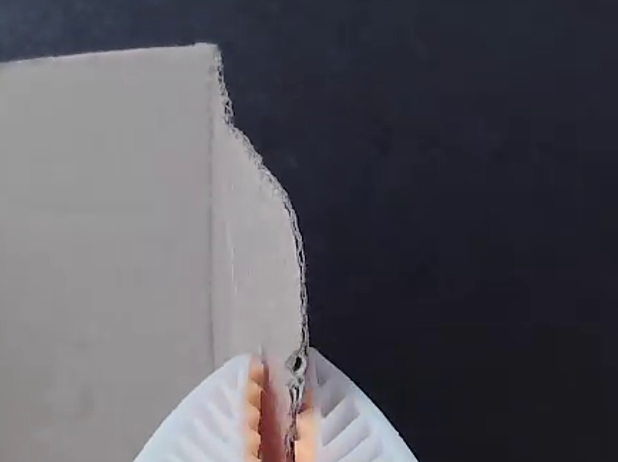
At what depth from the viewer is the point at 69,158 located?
178 millimetres

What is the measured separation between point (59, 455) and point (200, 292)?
63 mm

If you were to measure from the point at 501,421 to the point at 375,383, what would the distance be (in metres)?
0.048

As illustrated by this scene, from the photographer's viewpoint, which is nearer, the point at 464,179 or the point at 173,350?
the point at 173,350

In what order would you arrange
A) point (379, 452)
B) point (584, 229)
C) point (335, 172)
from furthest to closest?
point (335, 172) → point (584, 229) → point (379, 452)

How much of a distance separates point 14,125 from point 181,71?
0.155 ft

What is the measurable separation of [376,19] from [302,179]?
0.238 ft

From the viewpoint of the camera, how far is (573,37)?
0.919 feet

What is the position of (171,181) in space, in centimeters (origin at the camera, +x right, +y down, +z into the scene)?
(-3.0, -1.1, 17.2)

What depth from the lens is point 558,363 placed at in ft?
0.841

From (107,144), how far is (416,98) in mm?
149

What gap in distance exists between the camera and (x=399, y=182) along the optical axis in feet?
0.939

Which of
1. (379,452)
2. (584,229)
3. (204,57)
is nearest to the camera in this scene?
(379,452)

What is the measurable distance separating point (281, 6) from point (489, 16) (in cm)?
8.7

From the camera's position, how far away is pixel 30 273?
7.36 inches

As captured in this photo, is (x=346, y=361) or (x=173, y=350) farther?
(x=346, y=361)

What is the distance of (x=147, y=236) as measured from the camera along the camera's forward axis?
0.578ft

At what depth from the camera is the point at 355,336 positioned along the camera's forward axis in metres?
0.278

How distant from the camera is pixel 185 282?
17.5 cm

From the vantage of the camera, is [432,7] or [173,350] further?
[432,7]

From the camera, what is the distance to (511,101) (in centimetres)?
28.1

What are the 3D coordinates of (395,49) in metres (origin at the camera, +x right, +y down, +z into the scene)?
(0.034, -0.071, 0.298)

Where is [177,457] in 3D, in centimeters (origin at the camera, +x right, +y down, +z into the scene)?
(-2.1, 3.6, 12.0)
